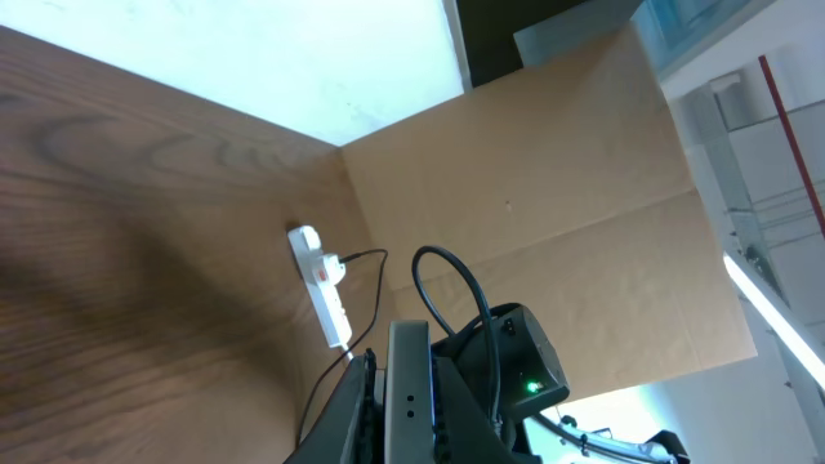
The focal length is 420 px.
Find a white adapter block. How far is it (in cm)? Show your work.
Location: (322, 270)
Opposite edges: (306, 226), (349, 339)
Size in pixels = √((349 − 306)² + (339 − 226)²) = 121 px
True size ≈ 20.9 cm
Depth = focal length × true size / size in pixels = 420 × 20.9 / 121 = 72.5 cm
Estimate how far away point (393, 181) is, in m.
1.117
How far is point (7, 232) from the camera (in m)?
0.300
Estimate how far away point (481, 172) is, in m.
1.066
